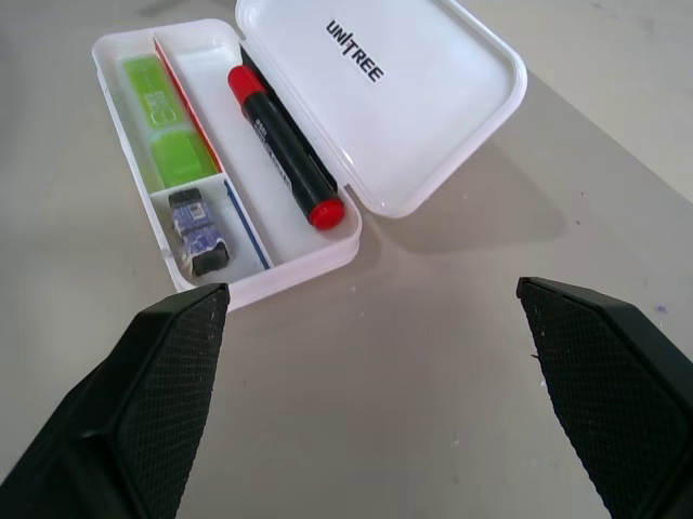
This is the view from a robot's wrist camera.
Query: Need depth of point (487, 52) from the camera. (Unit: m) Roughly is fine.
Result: approximately 0.17 metres
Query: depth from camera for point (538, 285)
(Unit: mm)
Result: approximately 96 millimetres
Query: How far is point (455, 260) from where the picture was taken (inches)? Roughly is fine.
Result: approximately 8 inches
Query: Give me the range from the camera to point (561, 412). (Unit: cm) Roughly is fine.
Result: approximately 8 centimetres
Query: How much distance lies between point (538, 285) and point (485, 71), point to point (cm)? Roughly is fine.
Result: approximately 11 centimetres
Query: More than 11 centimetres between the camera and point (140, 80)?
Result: yes
